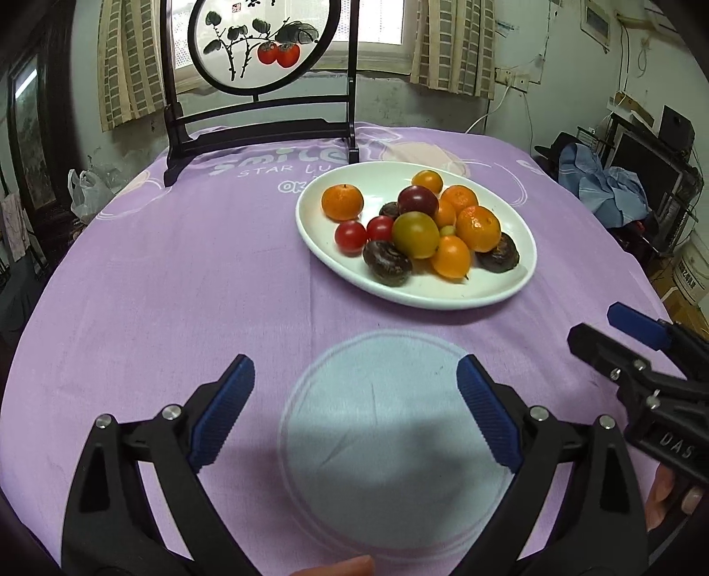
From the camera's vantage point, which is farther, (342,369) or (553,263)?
(553,263)

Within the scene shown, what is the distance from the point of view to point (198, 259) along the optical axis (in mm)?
245

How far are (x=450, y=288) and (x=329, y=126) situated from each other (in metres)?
0.374

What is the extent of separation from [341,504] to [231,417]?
90mm

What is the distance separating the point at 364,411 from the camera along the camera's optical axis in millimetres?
159

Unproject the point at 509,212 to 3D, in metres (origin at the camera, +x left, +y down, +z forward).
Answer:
(-0.190, -0.084, 0.287)

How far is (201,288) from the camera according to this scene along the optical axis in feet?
0.720

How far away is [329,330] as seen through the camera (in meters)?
0.199

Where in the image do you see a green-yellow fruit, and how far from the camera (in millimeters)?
[415, 234], 206 millimeters

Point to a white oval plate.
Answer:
[501,284]

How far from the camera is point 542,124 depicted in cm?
92.9

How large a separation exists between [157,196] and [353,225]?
34.5cm

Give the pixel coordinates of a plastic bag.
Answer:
(87, 191)

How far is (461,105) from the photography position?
0.910m

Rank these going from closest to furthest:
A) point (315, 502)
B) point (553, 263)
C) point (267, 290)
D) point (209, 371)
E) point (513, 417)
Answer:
point (513, 417)
point (315, 502)
point (209, 371)
point (267, 290)
point (553, 263)

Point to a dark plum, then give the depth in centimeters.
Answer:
(418, 200), 23.1 centimeters

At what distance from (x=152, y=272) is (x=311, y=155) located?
312mm

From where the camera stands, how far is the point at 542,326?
0.669ft

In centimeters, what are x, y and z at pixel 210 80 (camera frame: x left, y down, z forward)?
(26.8, -37.3, 35.0)

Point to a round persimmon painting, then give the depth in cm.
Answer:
[262, 67], 33.2 cm

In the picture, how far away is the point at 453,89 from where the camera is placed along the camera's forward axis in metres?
0.718

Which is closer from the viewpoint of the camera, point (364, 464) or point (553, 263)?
point (364, 464)
